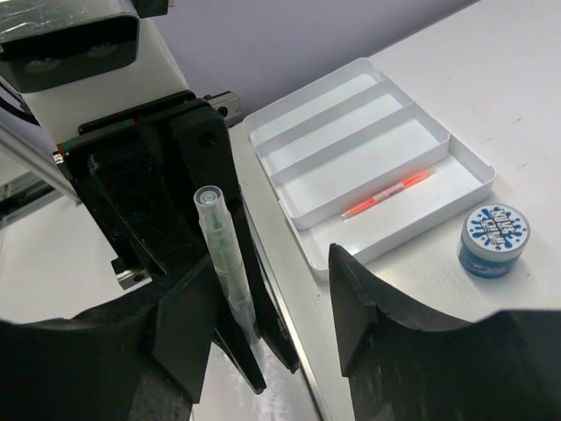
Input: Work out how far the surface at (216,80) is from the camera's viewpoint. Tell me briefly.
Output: 66.0 centimetres from the camera.
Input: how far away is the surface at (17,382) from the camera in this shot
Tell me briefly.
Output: I'd say 4.3 centimetres.
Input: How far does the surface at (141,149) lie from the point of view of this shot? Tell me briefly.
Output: Roughly 12.8 centimetres from the viewpoint.
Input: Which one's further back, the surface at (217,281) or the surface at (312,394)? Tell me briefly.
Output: The surface at (312,394).
